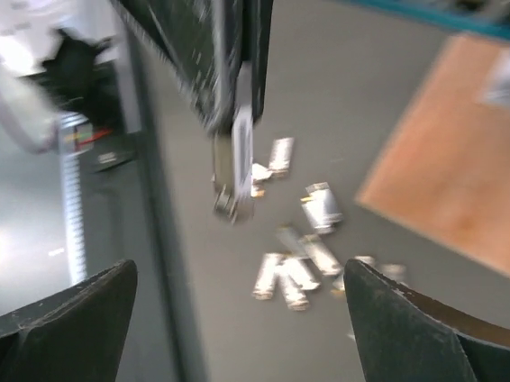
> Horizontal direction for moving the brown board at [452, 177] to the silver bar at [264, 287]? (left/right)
left
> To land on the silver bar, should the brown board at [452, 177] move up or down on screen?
down
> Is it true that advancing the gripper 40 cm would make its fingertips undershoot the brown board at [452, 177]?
No
